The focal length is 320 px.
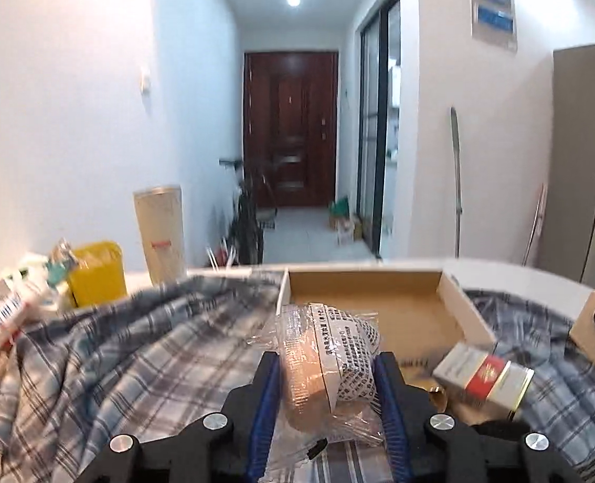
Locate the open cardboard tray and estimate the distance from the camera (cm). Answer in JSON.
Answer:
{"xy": [465, 300], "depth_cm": 36.8}

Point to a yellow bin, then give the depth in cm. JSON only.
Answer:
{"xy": [98, 272], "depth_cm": 41.5}

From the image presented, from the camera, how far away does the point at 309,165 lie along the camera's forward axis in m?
4.23

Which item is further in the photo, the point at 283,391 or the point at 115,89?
the point at 115,89

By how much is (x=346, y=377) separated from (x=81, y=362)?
296 millimetres

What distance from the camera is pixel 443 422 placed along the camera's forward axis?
0.208 feet

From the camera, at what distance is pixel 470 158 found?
1520 mm

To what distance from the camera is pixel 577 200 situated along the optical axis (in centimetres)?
129.8

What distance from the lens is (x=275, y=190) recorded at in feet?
14.10

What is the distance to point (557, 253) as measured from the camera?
58.11 inches

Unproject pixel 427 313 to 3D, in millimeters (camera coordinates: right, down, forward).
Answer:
(180, 98, 413)

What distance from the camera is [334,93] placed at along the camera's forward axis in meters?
3.94

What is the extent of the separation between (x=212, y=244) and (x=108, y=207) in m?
1.55

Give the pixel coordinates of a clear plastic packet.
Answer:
(328, 363)

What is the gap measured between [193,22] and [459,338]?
220.2cm

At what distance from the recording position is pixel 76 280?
1.305 ft

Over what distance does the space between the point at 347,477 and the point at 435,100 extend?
1.68 meters

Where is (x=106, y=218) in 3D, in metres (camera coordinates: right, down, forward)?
(-0.659, -0.095, 0.970)

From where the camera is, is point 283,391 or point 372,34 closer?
point 283,391

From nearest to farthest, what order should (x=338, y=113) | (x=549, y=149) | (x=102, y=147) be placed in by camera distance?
(x=102, y=147)
(x=549, y=149)
(x=338, y=113)

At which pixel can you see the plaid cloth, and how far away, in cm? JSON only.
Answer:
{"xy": [117, 369], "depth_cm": 28.7}

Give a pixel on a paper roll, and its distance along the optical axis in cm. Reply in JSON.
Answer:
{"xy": [160, 232], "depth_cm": 48.4}
